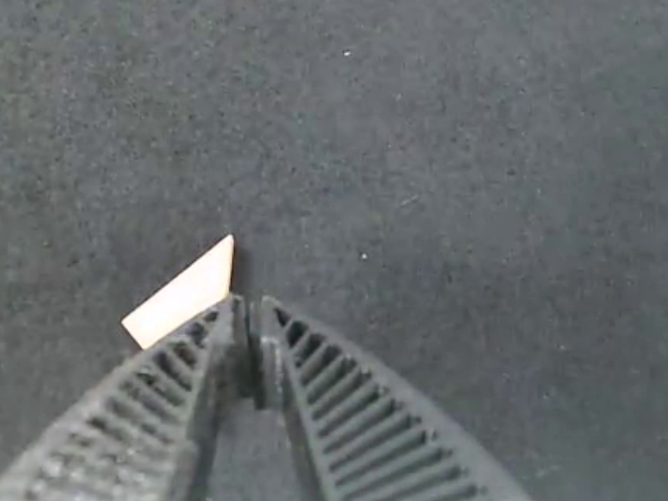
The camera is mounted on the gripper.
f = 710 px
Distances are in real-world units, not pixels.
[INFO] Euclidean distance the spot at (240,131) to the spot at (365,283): 5.5 cm.
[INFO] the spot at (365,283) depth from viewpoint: 18.1 cm.
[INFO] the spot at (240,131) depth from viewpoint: 19.3 cm.
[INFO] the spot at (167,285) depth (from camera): 17.4 cm.
